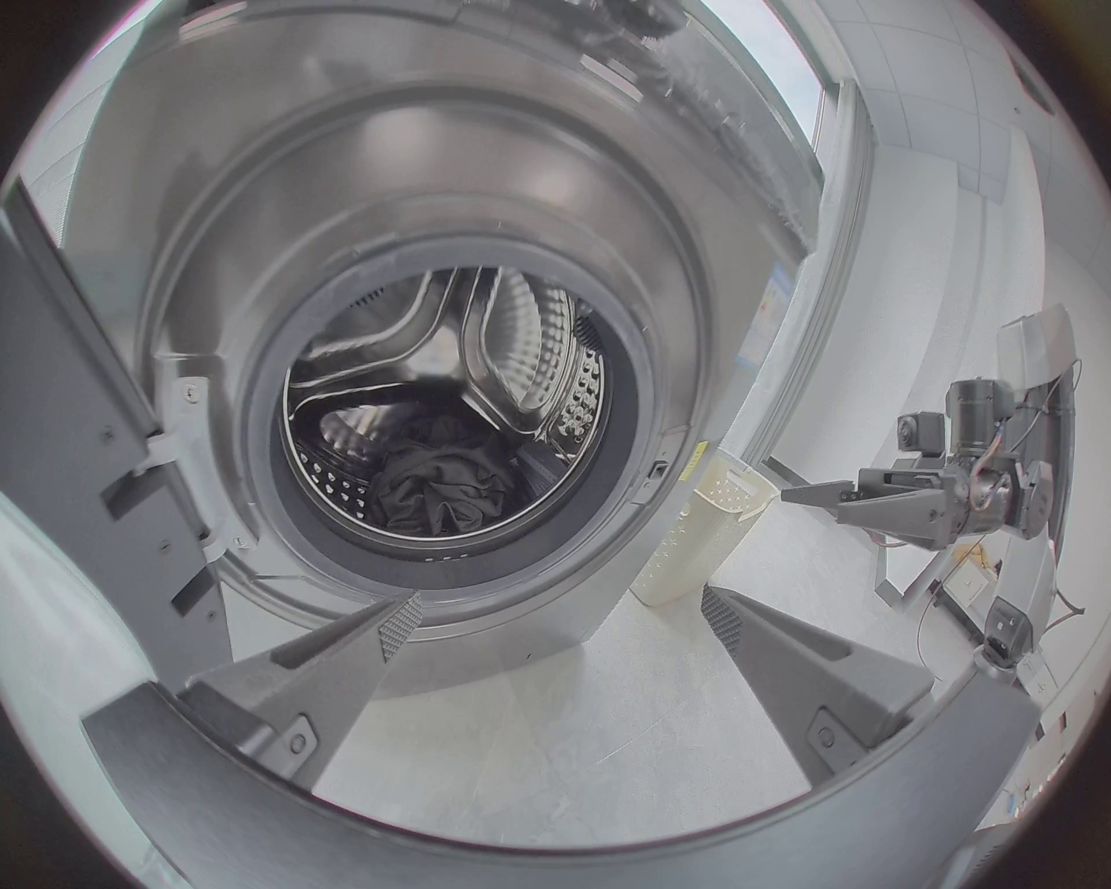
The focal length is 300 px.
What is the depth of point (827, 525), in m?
1.479
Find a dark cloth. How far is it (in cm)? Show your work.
Pixel: (445, 480)
Edge pixels: (371, 484), (509, 466)
Size in the image = √((509 − 371)² + (484 − 466)²) = 139 px
True size ≈ 17.6 cm
Depth = focal length × true size ÷ size in the image = 300 × 17.6 ÷ 139 = 38.0 cm
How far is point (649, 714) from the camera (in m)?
0.444
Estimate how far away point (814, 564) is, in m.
1.046
